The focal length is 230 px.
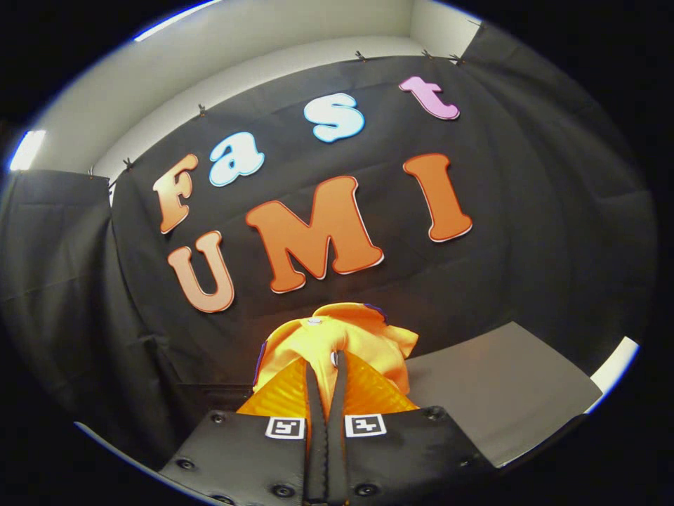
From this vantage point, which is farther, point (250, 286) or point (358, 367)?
point (250, 286)

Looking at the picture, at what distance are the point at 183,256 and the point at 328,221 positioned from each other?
618mm

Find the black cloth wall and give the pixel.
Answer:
(538, 211)

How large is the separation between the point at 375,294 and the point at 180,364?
0.971 meters

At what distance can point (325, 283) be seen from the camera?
0.720 m

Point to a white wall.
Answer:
(239, 79)

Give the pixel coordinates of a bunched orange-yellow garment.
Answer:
(338, 337)

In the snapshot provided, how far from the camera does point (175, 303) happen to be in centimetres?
79.7

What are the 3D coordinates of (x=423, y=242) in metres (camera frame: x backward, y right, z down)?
(-0.681, 0.275, -0.040)

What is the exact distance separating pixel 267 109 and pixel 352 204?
0.592 m

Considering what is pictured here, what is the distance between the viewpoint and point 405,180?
67.2cm

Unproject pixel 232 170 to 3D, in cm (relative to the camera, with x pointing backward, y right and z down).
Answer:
(-72.9, -38.6, -35.7)

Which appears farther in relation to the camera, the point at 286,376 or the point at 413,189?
the point at 413,189

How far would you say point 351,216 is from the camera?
69.5 cm

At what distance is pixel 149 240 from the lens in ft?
2.606

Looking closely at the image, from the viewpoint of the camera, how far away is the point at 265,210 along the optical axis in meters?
0.719

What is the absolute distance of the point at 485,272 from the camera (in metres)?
0.663

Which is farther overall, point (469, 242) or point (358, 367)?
point (469, 242)

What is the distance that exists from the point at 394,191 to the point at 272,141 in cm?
48.2

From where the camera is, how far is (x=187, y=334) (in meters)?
0.804
